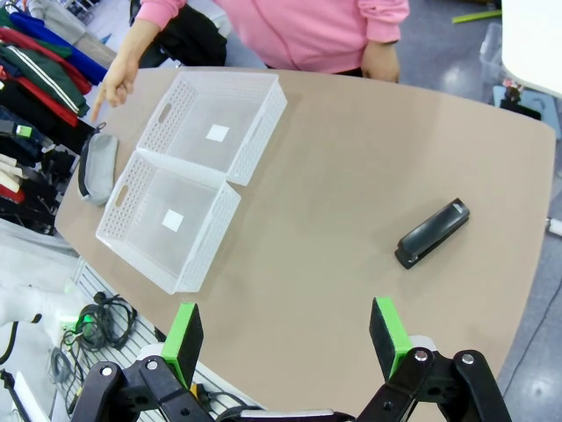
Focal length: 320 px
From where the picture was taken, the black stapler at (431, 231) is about 38.1 cm away.
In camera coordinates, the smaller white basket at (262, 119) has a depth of 54.7 cm.
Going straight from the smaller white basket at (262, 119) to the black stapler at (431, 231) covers 34.1 cm.
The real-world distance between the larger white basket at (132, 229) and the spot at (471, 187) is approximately 68.5 cm.
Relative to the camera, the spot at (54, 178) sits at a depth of 272.5 cm.
